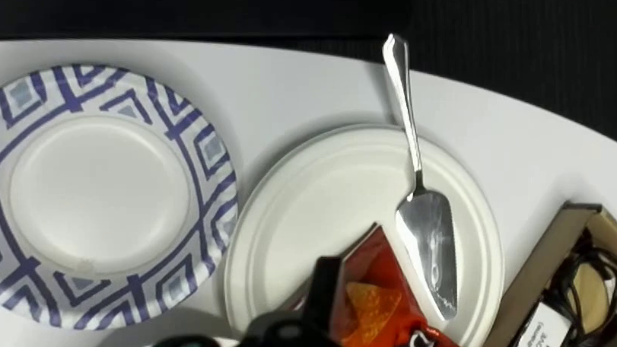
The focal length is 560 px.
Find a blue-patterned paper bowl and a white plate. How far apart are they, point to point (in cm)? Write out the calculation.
Blue-patterned paper bowl: pixel (86, 186), depth ≈ 33.7 cm
White plate: pixel (332, 189), depth ≈ 39.6 cm
Gap in the image plane ≈ 14.3 cm
Depth gap = 39.6 − 33.7 = 5.9 cm
Straight-line distance = √(gap in the image plane² + depth gap²) = √(14.3² + 5.9²) = 15.5 cm
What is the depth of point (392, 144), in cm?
40.6
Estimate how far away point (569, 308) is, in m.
0.446
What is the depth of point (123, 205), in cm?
34.6
